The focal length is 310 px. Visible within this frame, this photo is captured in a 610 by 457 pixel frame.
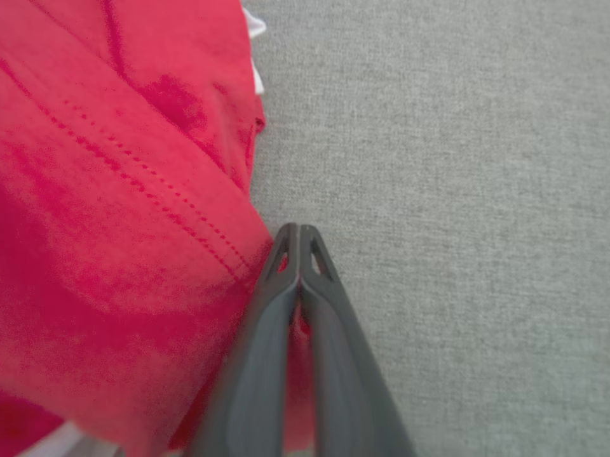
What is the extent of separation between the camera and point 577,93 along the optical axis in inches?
5.17

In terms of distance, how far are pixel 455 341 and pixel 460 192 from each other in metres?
0.053

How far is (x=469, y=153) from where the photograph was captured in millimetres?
121

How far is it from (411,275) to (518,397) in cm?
5.1

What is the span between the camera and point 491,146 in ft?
0.402

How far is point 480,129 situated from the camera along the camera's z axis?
0.408 ft

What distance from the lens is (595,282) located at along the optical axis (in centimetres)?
11.1

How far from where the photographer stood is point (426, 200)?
116 mm

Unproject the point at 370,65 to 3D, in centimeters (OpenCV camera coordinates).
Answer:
(2.8, -7.0, 13.1)

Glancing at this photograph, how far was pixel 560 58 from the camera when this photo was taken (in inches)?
5.35

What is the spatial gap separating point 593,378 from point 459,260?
0.058 meters

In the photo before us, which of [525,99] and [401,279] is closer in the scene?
[401,279]

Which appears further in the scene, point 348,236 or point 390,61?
point 390,61

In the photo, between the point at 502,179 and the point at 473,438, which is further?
the point at 502,179

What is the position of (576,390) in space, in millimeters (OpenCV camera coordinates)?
(89, 53, 103)

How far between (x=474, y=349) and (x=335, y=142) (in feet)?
0.285

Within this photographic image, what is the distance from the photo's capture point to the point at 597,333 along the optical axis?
10.7 cm

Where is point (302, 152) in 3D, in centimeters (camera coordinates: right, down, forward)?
(-0.1, -3.0, 11.9)

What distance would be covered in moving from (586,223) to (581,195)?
0.011 m

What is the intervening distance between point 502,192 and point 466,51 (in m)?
0.067

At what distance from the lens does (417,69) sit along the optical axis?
0.131m
